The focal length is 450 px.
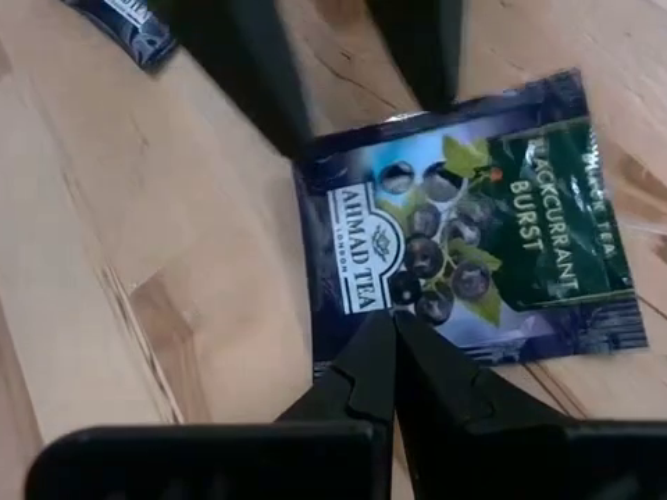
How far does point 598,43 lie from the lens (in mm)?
110

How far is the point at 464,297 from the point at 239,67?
0.07 m

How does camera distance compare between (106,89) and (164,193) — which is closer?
(164,193)

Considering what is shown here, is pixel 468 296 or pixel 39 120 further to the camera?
pixel 39 120

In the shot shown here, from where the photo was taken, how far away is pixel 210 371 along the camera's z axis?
12.2 cm

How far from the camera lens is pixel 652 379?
0.09 m

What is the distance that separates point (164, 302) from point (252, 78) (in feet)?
0.25

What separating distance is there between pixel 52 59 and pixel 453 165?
6.42 inches

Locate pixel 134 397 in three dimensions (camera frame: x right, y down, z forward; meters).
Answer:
(-0.055, 0.041, 0.127)

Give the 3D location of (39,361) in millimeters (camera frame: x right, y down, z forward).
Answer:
(-90, 34, 142)

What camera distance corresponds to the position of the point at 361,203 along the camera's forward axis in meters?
0.12

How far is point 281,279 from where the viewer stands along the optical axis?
0.12 metres

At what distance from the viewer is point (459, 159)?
11.1 cm

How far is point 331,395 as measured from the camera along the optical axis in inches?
2.54

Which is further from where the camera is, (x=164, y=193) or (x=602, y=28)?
(x=164, y=193)

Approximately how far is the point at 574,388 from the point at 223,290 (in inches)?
3.56

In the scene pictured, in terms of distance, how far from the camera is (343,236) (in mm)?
116

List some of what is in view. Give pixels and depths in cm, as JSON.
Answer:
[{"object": "worktop", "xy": [71, 293], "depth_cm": 14.5}, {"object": "blackcurrant tea sachet", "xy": [473, 224], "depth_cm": 10.6}]
